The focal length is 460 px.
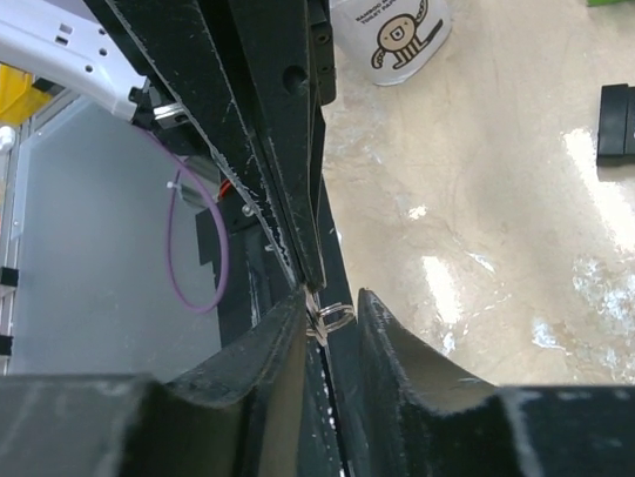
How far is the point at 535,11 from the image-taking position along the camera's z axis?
15.51 inches

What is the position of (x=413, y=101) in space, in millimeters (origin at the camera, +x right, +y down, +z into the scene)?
(92, -130, 437)

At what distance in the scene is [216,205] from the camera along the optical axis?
0.52 m

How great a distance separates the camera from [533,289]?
33.4cm

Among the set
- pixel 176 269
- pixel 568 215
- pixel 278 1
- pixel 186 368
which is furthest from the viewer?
pixel 176 269

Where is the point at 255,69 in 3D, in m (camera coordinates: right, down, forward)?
(-0.019, -0.050, 0.139)

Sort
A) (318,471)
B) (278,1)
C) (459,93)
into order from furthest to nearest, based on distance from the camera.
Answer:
(459,93) > (318,471) > (278,1)

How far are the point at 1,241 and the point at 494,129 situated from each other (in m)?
0.81

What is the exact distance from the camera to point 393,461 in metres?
0.07

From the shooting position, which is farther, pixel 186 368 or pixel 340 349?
pixel 186 368

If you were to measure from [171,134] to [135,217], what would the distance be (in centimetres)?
23.0

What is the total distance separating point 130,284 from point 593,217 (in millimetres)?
507

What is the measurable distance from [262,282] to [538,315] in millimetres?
257

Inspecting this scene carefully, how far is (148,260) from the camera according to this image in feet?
1.89

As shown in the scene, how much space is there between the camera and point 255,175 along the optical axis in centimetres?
16.0

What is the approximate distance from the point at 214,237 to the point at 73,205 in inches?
12.78

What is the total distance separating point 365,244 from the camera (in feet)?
1.38

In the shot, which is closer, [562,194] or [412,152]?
[562,194]

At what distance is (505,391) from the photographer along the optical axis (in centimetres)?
3.5

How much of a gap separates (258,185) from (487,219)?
259 mm

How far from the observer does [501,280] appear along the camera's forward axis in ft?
1.14

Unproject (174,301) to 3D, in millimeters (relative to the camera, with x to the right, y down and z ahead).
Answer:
(-162, 71, 530)

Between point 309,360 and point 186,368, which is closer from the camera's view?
point 309,360
